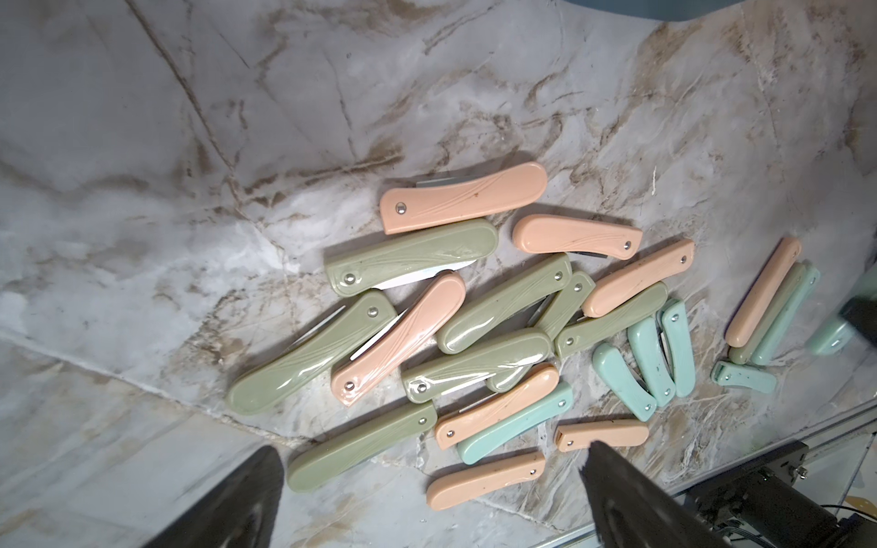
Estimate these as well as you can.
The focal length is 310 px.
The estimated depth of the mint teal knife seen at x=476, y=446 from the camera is 0.219 m.
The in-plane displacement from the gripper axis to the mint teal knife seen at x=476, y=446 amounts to 0.031 m right and 0.107 m down.
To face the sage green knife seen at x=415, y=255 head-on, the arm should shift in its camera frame up.
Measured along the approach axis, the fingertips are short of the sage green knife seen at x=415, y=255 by 0.094 m.
